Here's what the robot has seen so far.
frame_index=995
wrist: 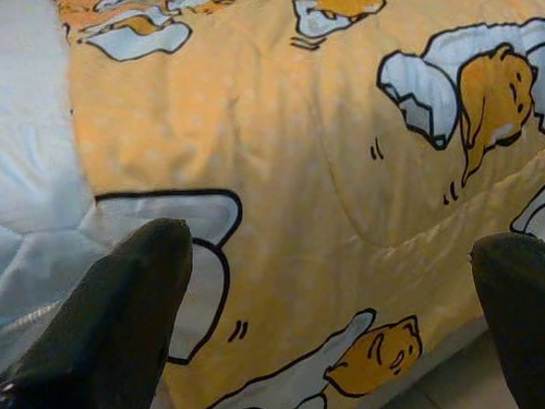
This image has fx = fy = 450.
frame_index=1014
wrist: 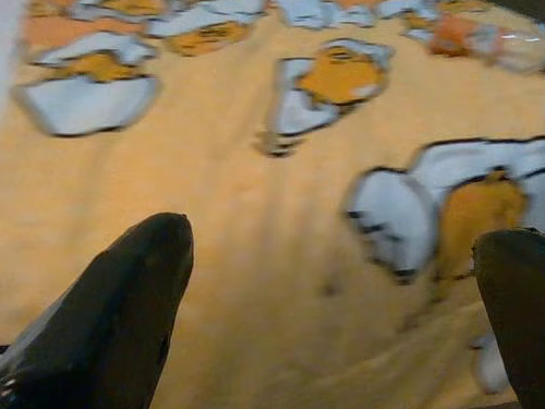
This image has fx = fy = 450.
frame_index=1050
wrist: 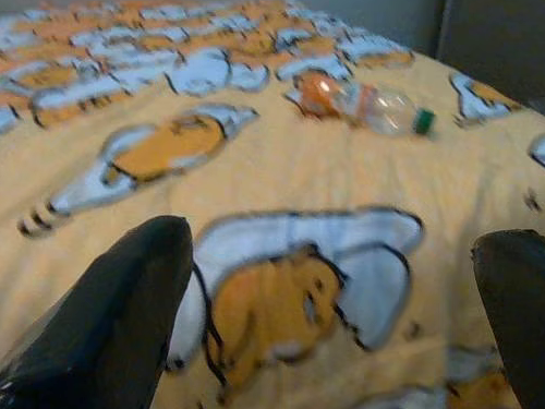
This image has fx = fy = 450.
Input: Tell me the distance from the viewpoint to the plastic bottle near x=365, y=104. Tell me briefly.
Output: Depth: 22in.
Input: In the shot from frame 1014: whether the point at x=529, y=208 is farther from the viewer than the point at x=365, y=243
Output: Yes
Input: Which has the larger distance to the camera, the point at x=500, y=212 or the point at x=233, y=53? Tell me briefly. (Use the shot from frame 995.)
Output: That's the point at x=500, y=212.
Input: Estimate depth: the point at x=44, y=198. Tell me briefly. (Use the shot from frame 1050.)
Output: I'd estimate 18in.
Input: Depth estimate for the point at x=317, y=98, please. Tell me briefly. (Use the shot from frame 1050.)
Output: Around 23in.
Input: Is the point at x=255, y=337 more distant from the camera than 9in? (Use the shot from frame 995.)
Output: Yes
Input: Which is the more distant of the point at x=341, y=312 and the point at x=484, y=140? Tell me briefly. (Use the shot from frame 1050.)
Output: Farther: the point at x=484, y=140
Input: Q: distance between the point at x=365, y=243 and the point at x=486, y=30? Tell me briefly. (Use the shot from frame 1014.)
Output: They're about 16in apart.
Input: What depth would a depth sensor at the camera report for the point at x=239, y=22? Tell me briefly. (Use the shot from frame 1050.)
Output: The camera is 44in from the point at x=239, y=22.
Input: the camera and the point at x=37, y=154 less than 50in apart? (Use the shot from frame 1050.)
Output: Yes
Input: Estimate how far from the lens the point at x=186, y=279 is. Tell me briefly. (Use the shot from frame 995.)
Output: The camera is 4in from the point at x=186, y=279.
